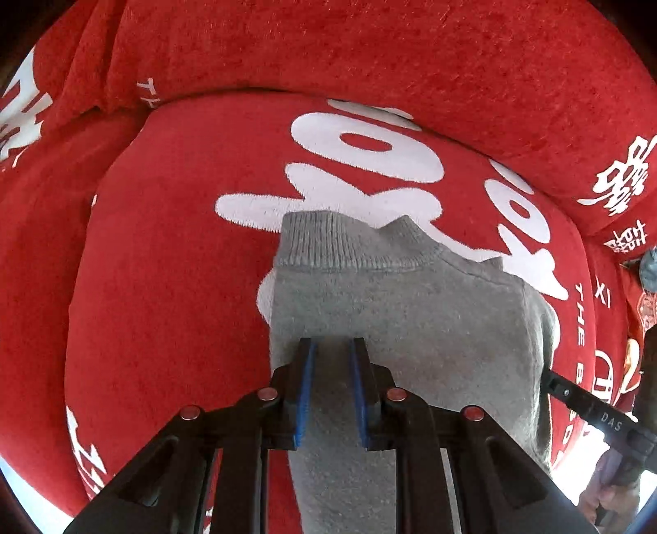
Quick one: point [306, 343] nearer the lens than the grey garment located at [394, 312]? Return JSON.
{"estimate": true}

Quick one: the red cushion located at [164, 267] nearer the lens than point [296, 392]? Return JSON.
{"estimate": false}

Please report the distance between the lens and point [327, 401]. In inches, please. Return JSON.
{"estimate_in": 4.4}

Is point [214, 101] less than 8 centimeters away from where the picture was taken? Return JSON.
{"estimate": false}

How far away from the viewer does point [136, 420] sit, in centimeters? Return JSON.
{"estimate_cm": 10.8}

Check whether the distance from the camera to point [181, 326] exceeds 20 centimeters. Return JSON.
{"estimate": false}

